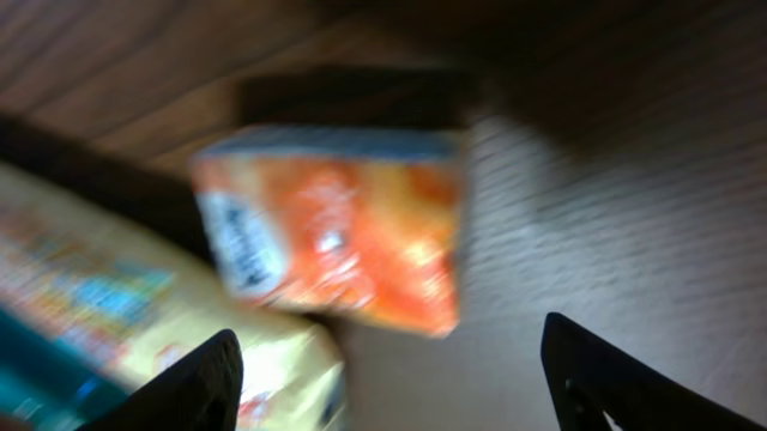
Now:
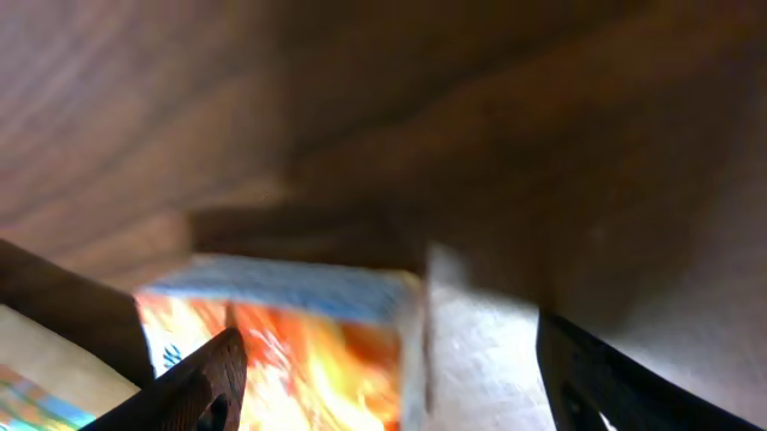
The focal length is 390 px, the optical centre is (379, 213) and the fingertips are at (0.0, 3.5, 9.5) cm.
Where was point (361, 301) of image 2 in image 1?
[418, 152]
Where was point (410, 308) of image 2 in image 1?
[463, 157]
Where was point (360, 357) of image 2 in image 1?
[422, 193]
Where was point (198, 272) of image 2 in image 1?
[251, 138]
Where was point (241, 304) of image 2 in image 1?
[305, 158]
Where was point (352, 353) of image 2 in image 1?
[415, 190]
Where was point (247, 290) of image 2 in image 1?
[308, 146]
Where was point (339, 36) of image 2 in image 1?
out of view
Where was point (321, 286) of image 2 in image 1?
[377, 142]
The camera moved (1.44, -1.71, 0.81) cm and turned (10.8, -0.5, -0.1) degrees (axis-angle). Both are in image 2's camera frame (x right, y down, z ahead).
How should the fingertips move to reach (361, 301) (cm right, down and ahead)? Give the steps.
In image 1: (418, 152)
Lens distortion: small
With the camera's turn undone = (418, 152) rotated by (-10.8, 0.5, 0.1) degrees = (421, 226)
Disparity in y = 226 − 301 = -75 px
Pixels from centre = 226 − 213 = 13 px
Depth = (focal length × move down − pixels from centre × move ahead) / disparity = (390 × (-1.71) − 13 × 0.81) / (-75) = (-666.9 − 10.53) / (-75) = -677.43 / (-75) = 9.0 cm
Right of the camera = (x − centre x) × depth / focal length = (361 − 379) × 9.0 / 390 = -0.4 cm
Down from the camera = (y − centre y) × depth / focal length = (301 − 213) × 9.0 / 390 = 2.0 cm
From the fingertips = (right, down, depth) − fingertips = (-0.4, 2.0, 9.0) − (0.0, 3.5, 9.5) = (-0.4, -1.5, -0.5) cm
Between the fingers? maybe
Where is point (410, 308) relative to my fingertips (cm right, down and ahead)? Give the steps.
In image 1: (463, 157)
Lens distortion: small
With the camera's turn undone = (463, 157) rotated by (-10.8, 0.5, 0.1) degrees = (466, 231)
Disparity in y = 231 − 308 = -77 px
Pixels from centre = 231 − 213 = 18 px
Depth = (focal length × move down − pixels from centre × move ahead) / disparity = (390 × (-1.71) − 18 × 0.81) / (-77) = (-666.9 − 14.58) / (-77) = -681.48 / (-77) = 8.9 cm
Right of the camera = (x − centre x) × depth / focal length = (410 − 379) × 8.9 / 390 = 0.7 cm
Down from the camera = (y − centre y) × depth / focal length = (308 − 213) × 8.9 / 390 = 2.2 cm
From the fingertips = (right, down, depth) − fingertips = (0.7, 2.2, 8.9) − (0.0, 3.5, 9.5) = (0.7, -1.3, -0.6) cm
Between the fingers? maybe
